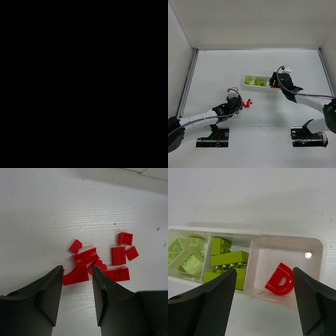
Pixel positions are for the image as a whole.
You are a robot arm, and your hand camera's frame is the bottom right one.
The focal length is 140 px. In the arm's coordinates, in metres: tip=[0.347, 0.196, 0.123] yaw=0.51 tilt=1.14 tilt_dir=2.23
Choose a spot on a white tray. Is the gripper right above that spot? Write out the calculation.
White tray: at (318, 244)
Going straight down, the gripper lands at: (282, 276)
Error right in the image ≈ 0.059 m
Error up in the image ≈ 0.037 m
Image right, in the arm's axes = (cos(yaw), sin(yaw)) = (cos(0.51), sin(0.51)) = (0.873, 0.488)
Image up, in the arm's axes = (-sin(yaw), cos(yaw)) = (-0.488, 0.873)
Move = error right × image right + error up × image up = 0.059 × (0.873, 0.488) + 0.037 × (-0.488, 0.873) = (0.033, 0.061) m
Target = tip + move = (0.347, 0.196) + (0.033, 0.061) = (0.380, 0.257) m
Length of the move = √(0.033² + 0.061²) = 0.069 m
Lined up (within 0.02 m)? 0.069 ≥ 0.02, so no
